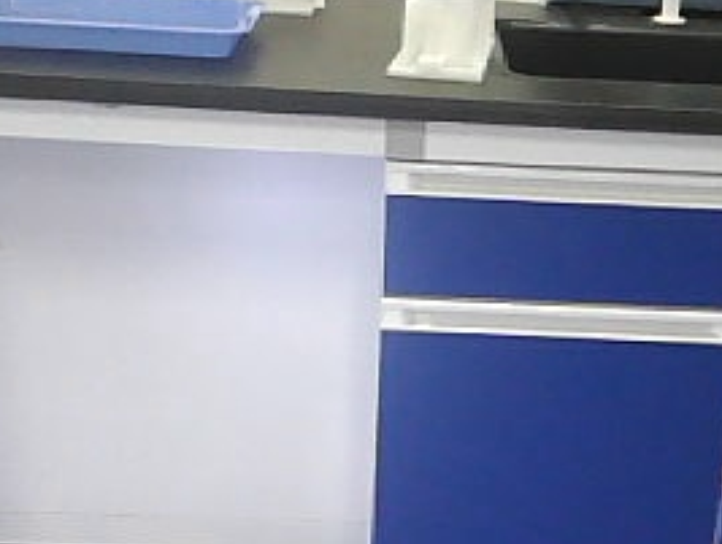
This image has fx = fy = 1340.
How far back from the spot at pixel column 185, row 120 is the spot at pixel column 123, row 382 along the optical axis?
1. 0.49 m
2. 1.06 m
1
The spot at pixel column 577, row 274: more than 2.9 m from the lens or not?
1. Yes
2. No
2
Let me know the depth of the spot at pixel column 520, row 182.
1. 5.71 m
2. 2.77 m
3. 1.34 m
3
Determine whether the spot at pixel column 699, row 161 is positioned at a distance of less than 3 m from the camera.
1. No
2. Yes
2
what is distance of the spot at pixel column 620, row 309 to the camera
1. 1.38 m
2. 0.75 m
1
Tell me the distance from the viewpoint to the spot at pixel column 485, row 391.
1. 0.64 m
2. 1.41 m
2
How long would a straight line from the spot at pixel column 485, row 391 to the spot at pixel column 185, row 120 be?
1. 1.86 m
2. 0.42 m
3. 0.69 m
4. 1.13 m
2
